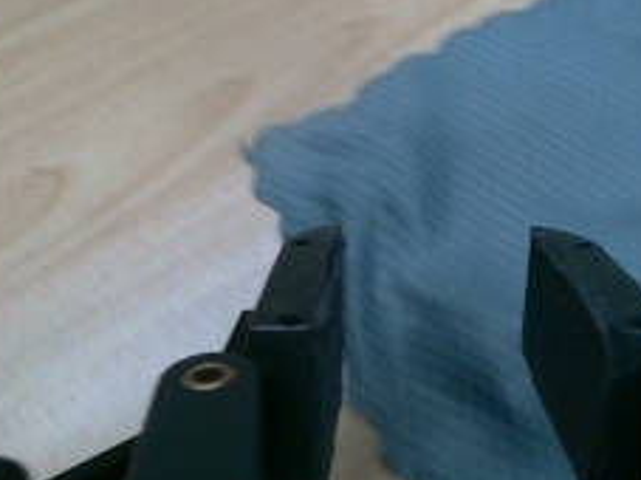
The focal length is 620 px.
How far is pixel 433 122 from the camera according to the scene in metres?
0.149

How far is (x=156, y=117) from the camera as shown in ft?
0.517

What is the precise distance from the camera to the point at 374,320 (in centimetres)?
13.0

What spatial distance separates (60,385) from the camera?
0.132 m

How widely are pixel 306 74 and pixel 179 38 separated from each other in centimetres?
3.7

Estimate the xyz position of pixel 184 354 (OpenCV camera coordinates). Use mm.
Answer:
(-28, 24, 132)

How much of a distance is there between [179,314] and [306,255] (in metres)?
0.053

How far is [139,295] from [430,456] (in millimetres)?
71

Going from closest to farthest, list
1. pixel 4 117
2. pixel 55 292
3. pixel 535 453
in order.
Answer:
1. pixel 535 453
2. pixel 55 292
3. pixel 4 117

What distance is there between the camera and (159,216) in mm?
146

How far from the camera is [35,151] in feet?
0.515

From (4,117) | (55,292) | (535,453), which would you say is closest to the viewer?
(535,453)

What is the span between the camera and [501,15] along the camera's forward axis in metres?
0.160

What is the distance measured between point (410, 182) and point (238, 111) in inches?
1.86

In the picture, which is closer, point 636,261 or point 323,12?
point 636,261

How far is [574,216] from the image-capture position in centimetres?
13.5

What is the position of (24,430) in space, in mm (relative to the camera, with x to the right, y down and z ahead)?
(-60, 39, 129)

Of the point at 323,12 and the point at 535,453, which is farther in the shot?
the point at 323,12

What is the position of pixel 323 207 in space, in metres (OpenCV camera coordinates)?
(0.001, -0.007, 0.143)

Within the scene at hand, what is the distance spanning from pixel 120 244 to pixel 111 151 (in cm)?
2.6

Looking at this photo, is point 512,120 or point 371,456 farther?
point 512,120

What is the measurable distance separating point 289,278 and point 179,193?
0.231ft

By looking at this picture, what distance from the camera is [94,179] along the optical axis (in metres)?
0.152
